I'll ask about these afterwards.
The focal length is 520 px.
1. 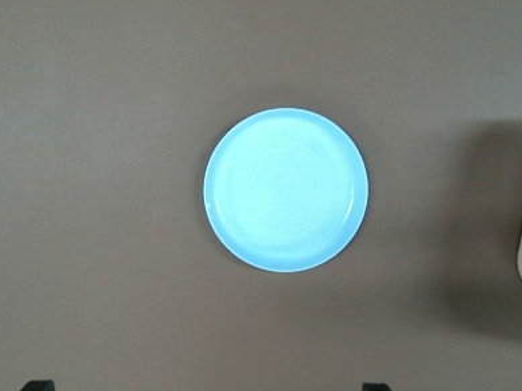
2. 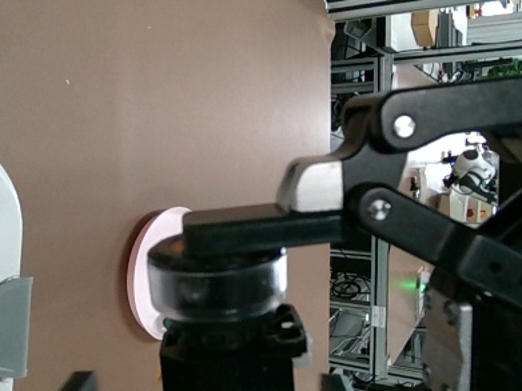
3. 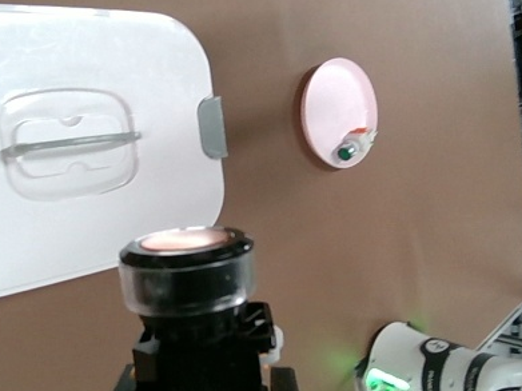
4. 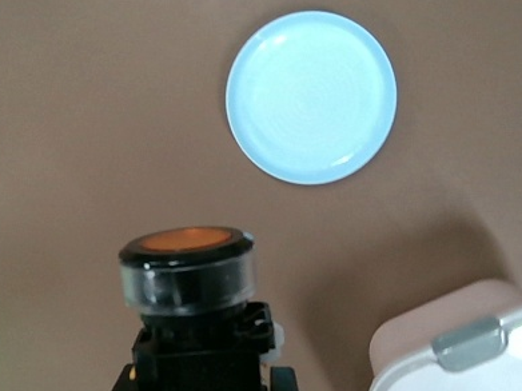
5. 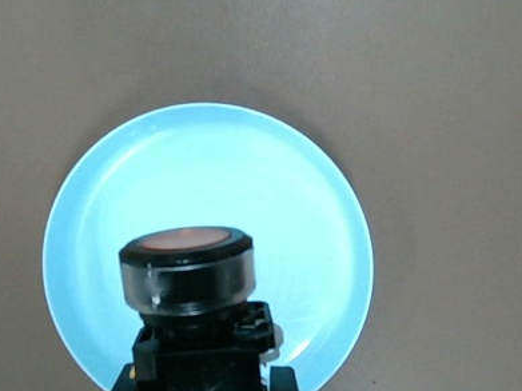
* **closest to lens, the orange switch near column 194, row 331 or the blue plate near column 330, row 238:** The orange switch
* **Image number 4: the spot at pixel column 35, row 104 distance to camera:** 60.2 cm
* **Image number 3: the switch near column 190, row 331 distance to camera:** 12.8 cm
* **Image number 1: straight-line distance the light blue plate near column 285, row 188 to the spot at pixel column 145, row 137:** 17.3 cm
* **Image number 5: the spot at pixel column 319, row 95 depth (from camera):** 29.6 cm
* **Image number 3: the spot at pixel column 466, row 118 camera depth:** 118.4 cm
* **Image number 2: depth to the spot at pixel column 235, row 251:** 15.3 cm
